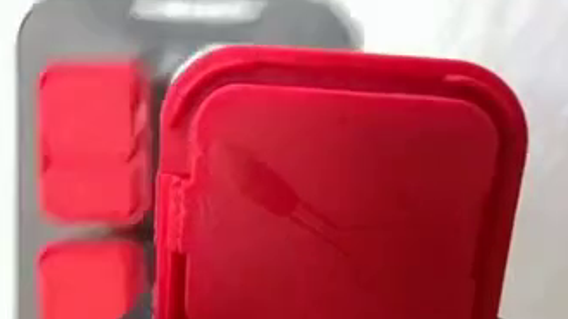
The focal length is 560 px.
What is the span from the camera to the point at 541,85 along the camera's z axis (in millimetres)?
296

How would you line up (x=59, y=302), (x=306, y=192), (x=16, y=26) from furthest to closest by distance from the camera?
(x=16, y=26), (x=59, y=302), (x=306, y=192)

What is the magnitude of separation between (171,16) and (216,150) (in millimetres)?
256

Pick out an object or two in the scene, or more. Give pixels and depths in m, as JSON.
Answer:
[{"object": "red spice container", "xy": [330, 275], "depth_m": 0.074}]

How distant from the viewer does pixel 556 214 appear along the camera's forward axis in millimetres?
297

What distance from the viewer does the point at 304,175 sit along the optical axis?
2.85 inches

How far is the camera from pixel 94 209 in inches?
9.07

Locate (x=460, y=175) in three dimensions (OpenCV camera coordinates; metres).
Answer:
(0.022, 0.002, 0.073)

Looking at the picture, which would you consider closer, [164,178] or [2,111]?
[164,178]

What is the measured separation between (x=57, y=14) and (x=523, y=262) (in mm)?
288

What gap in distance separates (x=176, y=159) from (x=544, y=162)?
0.268 meters

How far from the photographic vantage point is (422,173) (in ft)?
0.239

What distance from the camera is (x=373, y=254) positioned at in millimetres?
74

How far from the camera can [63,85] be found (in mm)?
227

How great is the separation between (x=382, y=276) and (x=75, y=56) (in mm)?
285

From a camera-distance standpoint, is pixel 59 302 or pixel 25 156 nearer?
pixel 59 302

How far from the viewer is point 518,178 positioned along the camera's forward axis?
0.074m

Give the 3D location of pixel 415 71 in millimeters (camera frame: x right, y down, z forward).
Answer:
(16, -11, 73)
